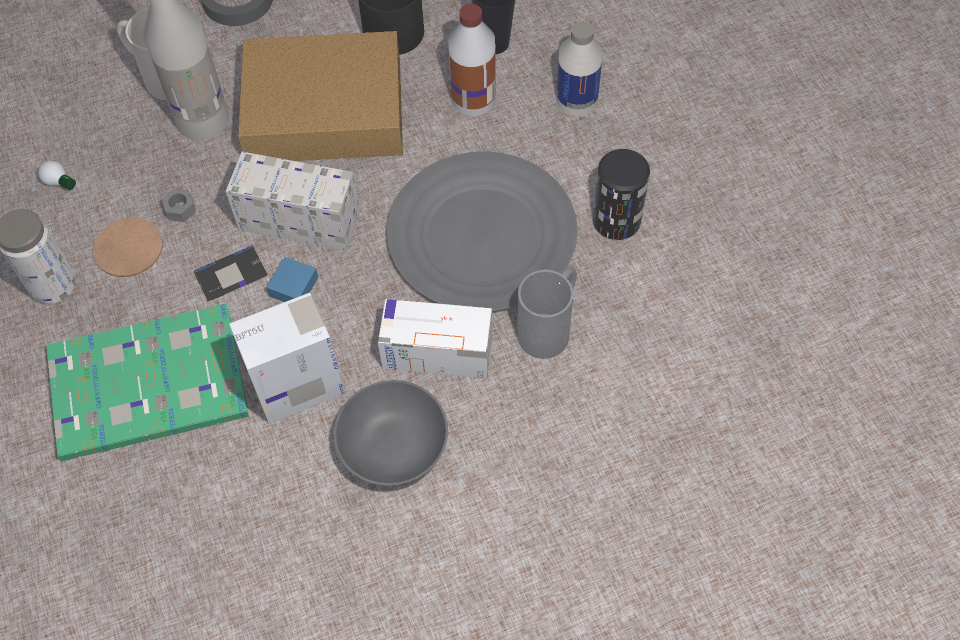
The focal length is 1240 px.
Query: quick check: the bulb at (x=55, y=175) or the spot at pixel (x=397, y=532) closer to cam?
[A] the spot at pixel (x=397, y=532)
[B] the bulb at (x=55, y=175)
Result: A
Query: Let me know the depth of the bowl at (x=391, y=432).
[A] 0.81 meters
[B] 1.53 meters
Result: B
Query: Q: distance between the bulb at (x=55, y=175) and the bowl at (x=391, y=432)?
[A] 0.30 meters
[B] 0.61 meters
Result: B
